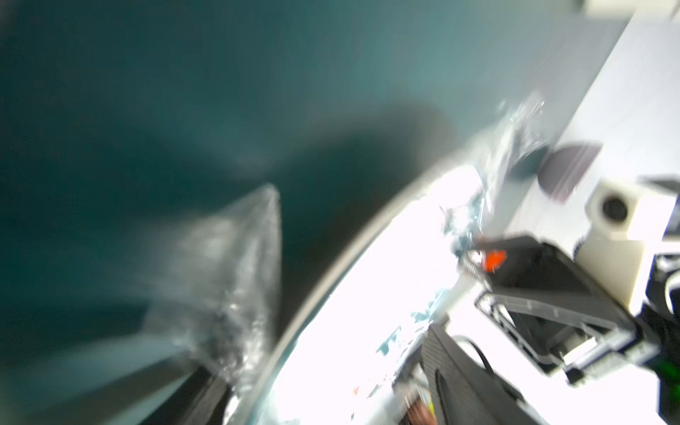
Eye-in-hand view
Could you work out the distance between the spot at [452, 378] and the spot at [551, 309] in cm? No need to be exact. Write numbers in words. sixteen centimetres
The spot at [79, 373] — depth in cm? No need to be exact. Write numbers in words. six centimetres
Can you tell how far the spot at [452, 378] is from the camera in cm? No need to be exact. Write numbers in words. seven centimetres
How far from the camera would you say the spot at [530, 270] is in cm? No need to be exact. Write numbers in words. twenty-two centimetres
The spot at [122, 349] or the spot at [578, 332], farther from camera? the spot at [578, 332]
